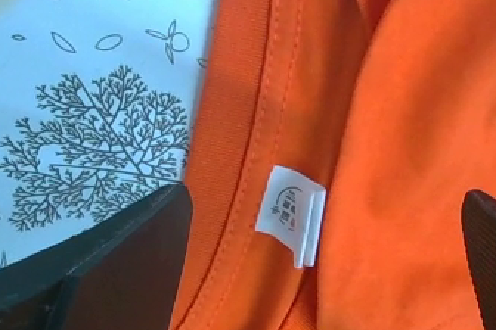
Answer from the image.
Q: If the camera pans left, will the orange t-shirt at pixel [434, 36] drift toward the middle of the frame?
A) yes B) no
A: B
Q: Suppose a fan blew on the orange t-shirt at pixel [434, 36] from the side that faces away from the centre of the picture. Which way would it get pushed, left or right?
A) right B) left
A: B
